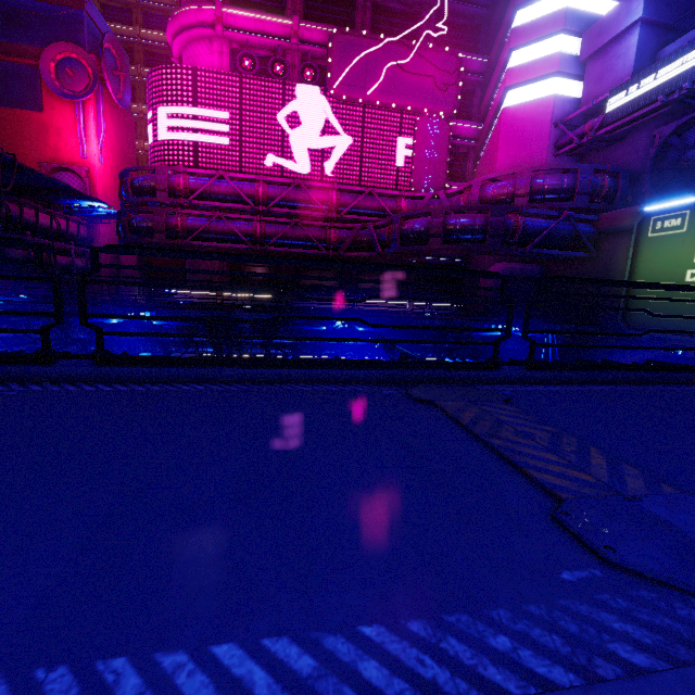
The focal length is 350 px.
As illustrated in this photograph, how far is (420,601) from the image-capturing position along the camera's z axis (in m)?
1.23

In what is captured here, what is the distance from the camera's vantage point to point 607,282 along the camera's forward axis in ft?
15.5

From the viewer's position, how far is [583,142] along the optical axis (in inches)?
842

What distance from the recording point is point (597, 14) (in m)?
22.6

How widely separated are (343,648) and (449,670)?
1.01ft

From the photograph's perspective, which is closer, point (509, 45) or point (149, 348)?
point (149, 348)

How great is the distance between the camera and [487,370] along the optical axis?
452 cm

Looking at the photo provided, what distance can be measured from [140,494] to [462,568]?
5.09 ft

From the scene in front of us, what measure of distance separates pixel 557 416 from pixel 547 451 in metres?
1.03

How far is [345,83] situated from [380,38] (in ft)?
12.7

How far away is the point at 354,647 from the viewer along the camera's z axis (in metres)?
1.05

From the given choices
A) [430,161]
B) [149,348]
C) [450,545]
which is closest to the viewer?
[450,545]

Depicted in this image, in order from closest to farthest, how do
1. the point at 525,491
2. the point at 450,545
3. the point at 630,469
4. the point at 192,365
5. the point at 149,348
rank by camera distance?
the point at 450,545
the point at 525,491
the point at 630,469
the point at 192,365
the point at 149,348

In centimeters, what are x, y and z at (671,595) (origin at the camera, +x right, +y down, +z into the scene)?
(122, 94, 131)

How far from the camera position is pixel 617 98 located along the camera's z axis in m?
18.8

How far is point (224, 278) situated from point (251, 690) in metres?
27.9

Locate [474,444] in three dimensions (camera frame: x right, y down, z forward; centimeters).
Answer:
(93, 72, 257)

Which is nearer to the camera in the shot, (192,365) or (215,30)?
(192,365)

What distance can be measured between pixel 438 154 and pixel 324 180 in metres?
9.06

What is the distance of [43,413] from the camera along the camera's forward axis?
2.72 meters

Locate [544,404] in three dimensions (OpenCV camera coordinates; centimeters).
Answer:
(208, 60, 367)

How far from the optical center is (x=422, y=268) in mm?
4266

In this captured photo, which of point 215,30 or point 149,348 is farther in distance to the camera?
point 215,30
